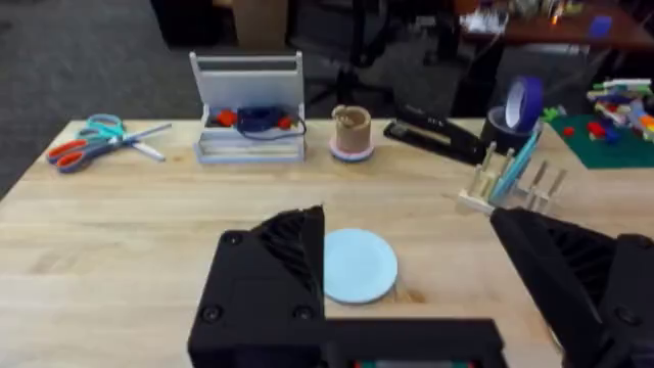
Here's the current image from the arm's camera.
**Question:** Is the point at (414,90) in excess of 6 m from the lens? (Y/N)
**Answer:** N.

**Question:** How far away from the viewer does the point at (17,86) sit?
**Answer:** Approx. 2.7 m.

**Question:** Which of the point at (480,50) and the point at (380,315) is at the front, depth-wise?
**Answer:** The point at (380,315).

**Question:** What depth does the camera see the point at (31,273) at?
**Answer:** Approx. 0.5 m.

